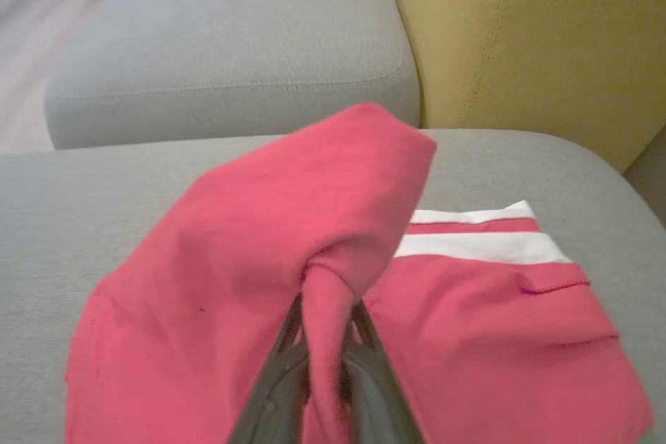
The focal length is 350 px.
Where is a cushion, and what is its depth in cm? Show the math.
Position in the image: (216, 62)
Opposite edges: (53, 71), (409, 47)
Size in pixels = sqrt((409 - 53)^2 + (71 - 47)^2) = 357 px
Real size ≈ 51.9 cm
Distance = focal length * real size / size in pixels = 350 * 51.9 / 357 = 50.9 cm
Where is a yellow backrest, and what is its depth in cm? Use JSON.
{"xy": [575, 64], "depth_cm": 37.2}
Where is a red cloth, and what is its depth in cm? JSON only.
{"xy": [557, 386], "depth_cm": 17.8}
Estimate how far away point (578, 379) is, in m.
0.18
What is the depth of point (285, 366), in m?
0.08
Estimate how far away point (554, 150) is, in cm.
35.3
